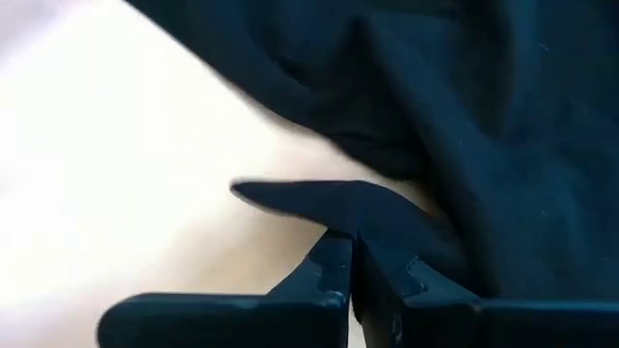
Input: The spot at [117, 316] and the spot at [43, 41]: which one is nearer to the camera? Use a full sentence.
Output: Of the spot at [117, 316] and the spot at [43, 41], nearest the camera position is the spot at [117, 316].
Input: Let me know the depth of the spot at [462, 50]. Use a full sentence.
Output: The distance from the camera to the spot at [462, 50] comes out to 6.4 inches.
Input: Based on this photo, what's the distance between the spot at [201, 68] and the spot at [482, 110]? Use a full sentence.
Output: Taking depth into account, the spot at [201, 68] and the spot at [482, 110] are 5.5 inches apart.
